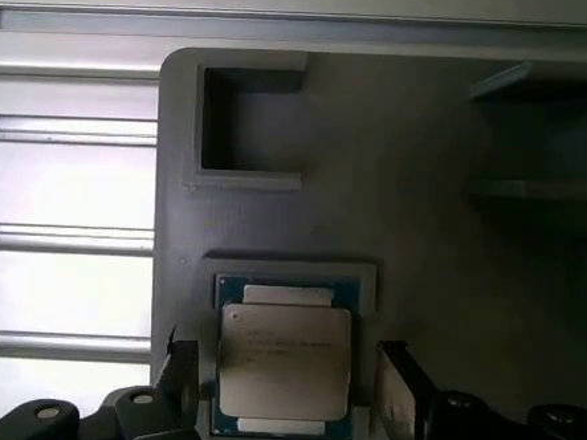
The distance from the cpu at x=282, y=339 to the grey plastic fixture plate at x=419, y=245 is 58 mm.
The z-distance from the camera to the cpu at x=282, y=339 is 171 mm.
From the viewpoint of this photo, the grey plastic fixture plate at x=419, y=245 is 187 mm away.
From where the picture was taken, point x=361, y=109 is about 182 mm away.
The vector from point x=361, y=109 to point x=333, y=328 has a length of 74 mm.
Point x=107, y=73 has a depth from the camera of 182 mm.
Between point x=195, y=377 and point x=557, y=134, the one closer to the camera is point x=195, y=377.
The picture puts point x=333, y=328 at a depth of 172 mm.
